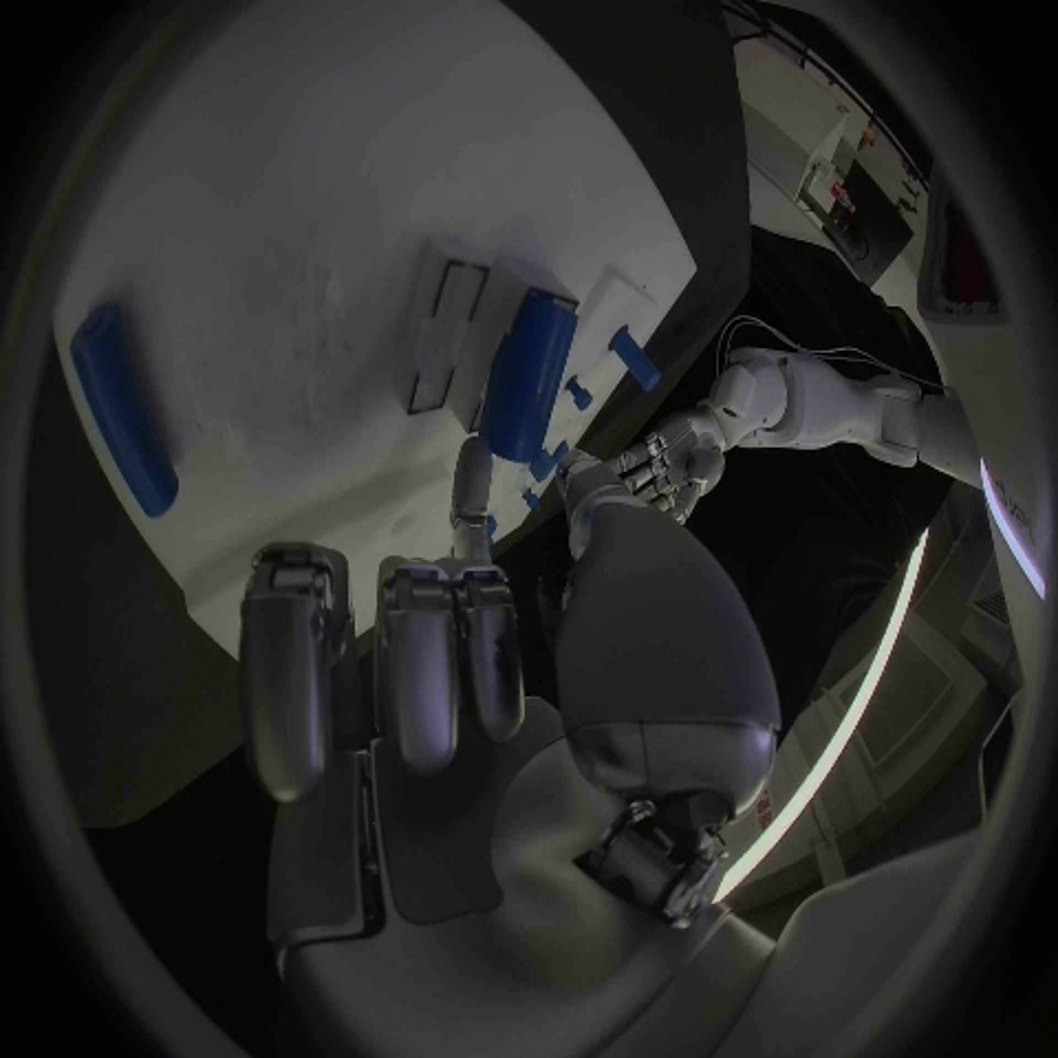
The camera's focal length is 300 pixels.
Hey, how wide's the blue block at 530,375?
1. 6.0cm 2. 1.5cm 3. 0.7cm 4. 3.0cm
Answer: 4
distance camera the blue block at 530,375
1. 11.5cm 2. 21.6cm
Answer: 1
